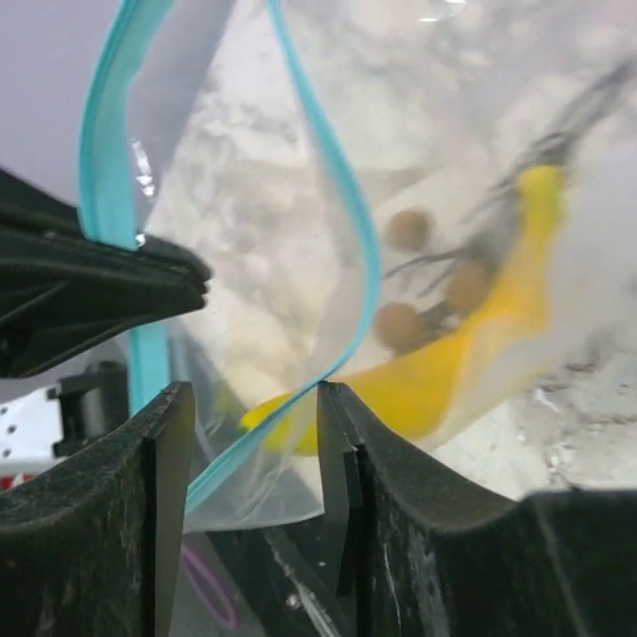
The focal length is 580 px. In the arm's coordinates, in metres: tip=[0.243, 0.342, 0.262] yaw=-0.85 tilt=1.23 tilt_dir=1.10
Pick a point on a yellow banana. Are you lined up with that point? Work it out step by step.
Yellow banana: at (449, 364)
Where the gripper would land if lowered vertically: (585, 412)
Gap right in the picture ≈ -0.077 m
Gap up in the picture ≈ 0.034 m
Picture right, in the arm's axes = (cos(yaw), sin(yaw)) = (cos(-0.85), sin(-0.85)) = (0.660, -0.751)
Picture up, in the arm's axes = (-sin(yaw), cos(yaw)) = (0.751, 0.660)
Move = gap right × picture right + gap up × picture up = -0.077 × (0.660, -0.751) + 0.034 × (0.751, 0.660) = (-0.025, 0.080) m
Target = tip + move = (0.243, 0.342) + (-0.025, 0.080) = (0.218, 0.422) m
Distance to move = √((-0.025)² + 0.080²) = 0.084 m
Lined up (within 0.02 m)? 0.084 ≥ 0.02, so no
